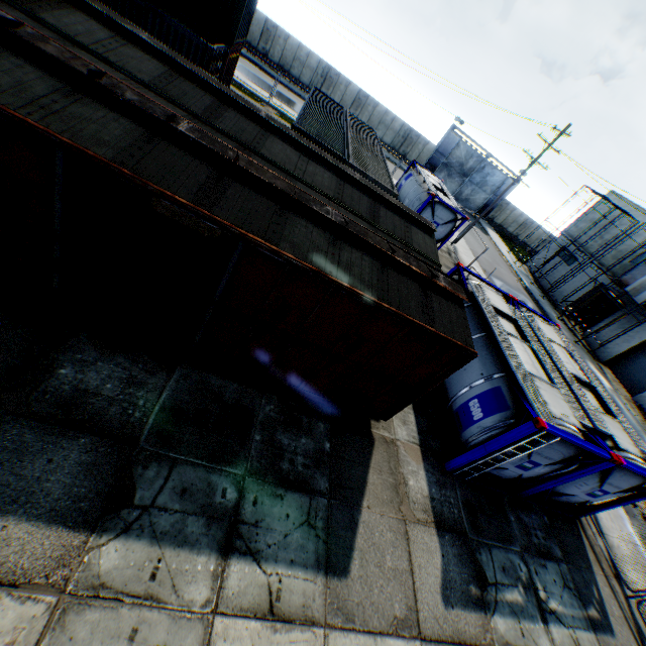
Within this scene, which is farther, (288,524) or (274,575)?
(288,524)

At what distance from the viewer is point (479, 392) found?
9086 mm

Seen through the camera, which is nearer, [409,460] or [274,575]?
[274,575]

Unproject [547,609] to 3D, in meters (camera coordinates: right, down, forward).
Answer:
(5.48, 6.98, 7.88)

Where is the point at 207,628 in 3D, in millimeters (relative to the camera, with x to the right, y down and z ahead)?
(-1641, 4335, 4586)

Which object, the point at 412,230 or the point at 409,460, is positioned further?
the point at 412,230

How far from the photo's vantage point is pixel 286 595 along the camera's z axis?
17.4 ft

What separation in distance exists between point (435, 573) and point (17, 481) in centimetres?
779

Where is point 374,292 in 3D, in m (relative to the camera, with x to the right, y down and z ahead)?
(0.96, -0.57, 5.98)

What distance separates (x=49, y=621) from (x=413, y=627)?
5.80 m

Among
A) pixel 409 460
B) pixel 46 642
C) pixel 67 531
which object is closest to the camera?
pixel 46 642

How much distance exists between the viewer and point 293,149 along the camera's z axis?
841 centimetres

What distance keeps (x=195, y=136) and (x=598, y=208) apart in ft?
136

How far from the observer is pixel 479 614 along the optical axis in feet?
22.6

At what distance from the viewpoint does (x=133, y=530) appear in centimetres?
484

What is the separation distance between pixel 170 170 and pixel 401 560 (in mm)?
8494

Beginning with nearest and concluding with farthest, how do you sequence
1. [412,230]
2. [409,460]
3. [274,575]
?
[274,575], [409,460], [412,230]

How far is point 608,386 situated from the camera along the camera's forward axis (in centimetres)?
2336

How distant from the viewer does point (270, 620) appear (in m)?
5.00

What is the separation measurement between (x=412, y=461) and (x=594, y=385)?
7.82 m

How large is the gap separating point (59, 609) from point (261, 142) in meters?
8.94

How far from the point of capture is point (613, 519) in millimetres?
12102

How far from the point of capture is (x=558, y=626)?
304 inches
